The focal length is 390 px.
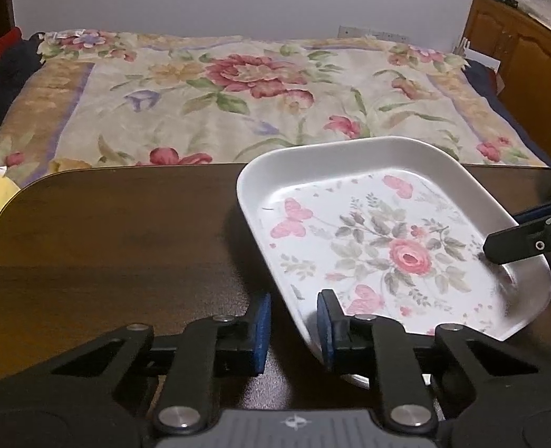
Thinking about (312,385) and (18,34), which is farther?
(18,34)

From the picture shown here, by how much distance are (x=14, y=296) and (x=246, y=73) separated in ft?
2.990

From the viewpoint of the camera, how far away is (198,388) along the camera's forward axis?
0.232ft

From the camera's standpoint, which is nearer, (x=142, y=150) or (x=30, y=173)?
(x=30, y=173)

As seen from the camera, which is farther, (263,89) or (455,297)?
(263,89)

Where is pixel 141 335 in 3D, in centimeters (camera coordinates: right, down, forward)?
(-3.4, 2.8, 9.2)

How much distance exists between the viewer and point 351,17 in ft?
5.956

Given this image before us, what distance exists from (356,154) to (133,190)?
137mm

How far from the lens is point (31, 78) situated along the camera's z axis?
0.775 meters

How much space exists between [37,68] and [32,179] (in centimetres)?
45.5

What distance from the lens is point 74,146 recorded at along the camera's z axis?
64.2 centimetres

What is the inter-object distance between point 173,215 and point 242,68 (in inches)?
34.58

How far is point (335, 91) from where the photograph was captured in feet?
3.074

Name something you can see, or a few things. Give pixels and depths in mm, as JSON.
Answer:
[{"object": "dark wooden table", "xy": [110, 235], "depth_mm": 193}, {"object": "floral cover", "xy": [242, 97], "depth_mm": 850}]

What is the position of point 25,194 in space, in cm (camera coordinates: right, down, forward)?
(-15.4, -1.6, 20.6)

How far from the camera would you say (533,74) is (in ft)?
4.676

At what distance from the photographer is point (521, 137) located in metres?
0.943

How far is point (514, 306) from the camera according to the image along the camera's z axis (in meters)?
0.179
